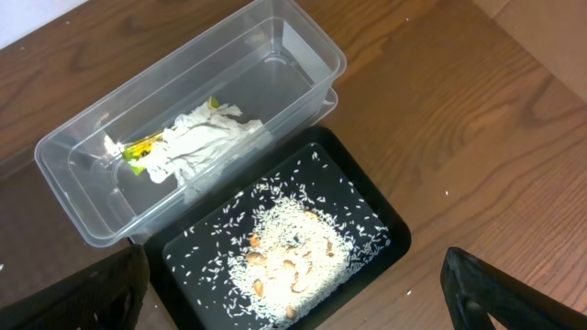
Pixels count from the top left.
The gripper tips — how far from the black tray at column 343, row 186 in inches?
12.2
